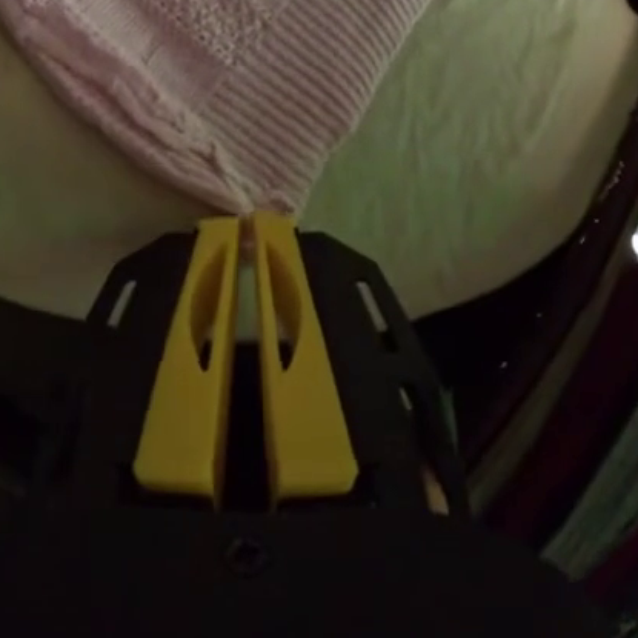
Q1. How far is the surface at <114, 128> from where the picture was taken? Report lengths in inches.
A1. It's 4.8 inches away.

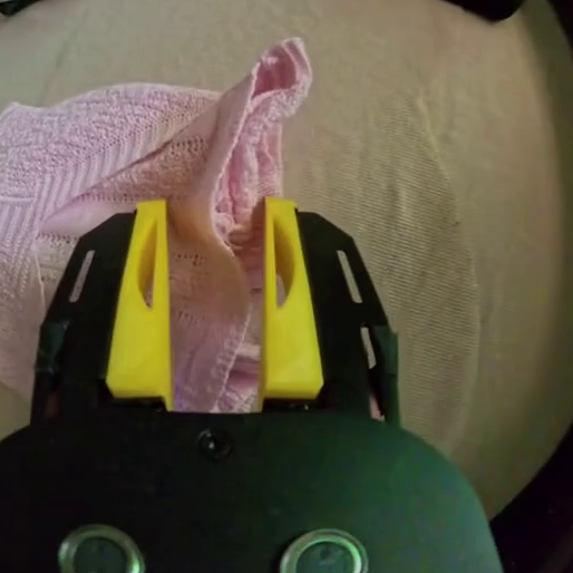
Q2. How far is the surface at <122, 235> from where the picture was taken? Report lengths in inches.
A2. It's 3.5 inches away.

